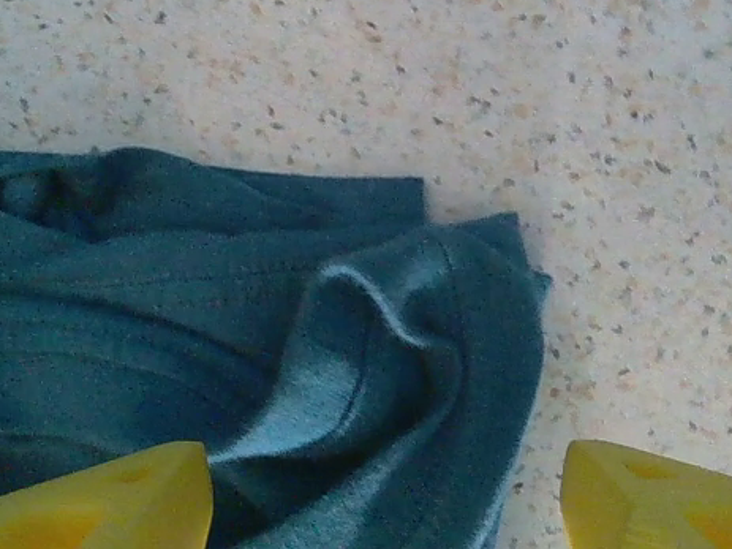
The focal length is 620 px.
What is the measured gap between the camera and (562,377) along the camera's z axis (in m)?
0.150

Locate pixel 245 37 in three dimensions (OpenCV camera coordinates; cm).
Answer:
(-3.2, -6.2, 16.0)

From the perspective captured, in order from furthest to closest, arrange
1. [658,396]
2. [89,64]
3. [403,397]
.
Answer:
[89,64], [658,396], [403,397]

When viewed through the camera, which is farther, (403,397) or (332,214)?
(332,214)

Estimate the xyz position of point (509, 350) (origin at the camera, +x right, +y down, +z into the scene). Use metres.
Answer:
(0.029, 0.015, 0.125)

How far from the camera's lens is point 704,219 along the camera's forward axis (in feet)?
0.471

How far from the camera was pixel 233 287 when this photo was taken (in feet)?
0.458

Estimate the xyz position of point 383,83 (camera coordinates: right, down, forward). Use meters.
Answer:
(0.004, -0.049, 0.155)

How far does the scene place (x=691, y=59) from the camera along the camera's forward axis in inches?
5.62

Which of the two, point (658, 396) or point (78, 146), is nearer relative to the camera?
point (658, 396)

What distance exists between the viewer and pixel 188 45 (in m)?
0.163

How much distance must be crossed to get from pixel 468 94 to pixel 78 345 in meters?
0.109

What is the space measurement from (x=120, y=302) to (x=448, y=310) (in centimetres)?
7.4

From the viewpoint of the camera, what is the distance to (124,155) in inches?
6.28

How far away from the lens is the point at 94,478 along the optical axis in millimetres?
80

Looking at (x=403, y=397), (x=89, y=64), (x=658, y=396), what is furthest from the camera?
(x=89, y=64)

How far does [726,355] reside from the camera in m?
0.144

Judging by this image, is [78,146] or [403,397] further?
[78,146]

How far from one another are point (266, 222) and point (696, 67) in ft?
0.361

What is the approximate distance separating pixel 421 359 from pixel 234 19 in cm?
10.2

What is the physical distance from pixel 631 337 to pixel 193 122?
12.4 cm

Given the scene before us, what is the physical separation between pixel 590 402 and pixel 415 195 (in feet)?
0.215

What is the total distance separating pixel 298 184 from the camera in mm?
158
